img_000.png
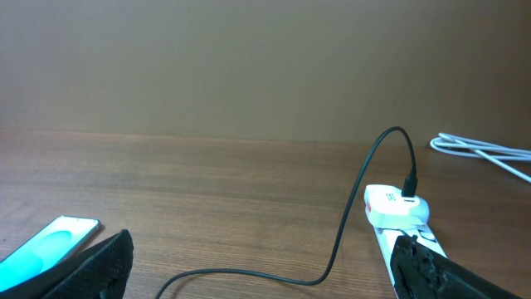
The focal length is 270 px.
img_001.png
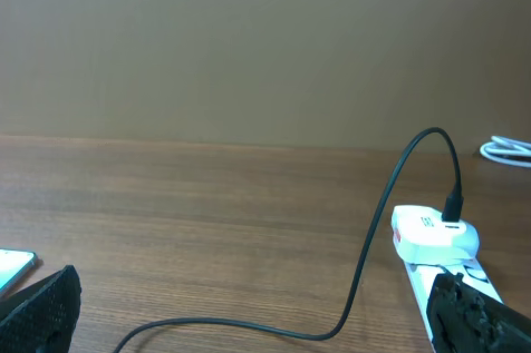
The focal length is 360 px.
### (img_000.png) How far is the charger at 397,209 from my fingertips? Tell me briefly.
From the end effector fingertips to the charger at 397,209 it is 11.1 in.

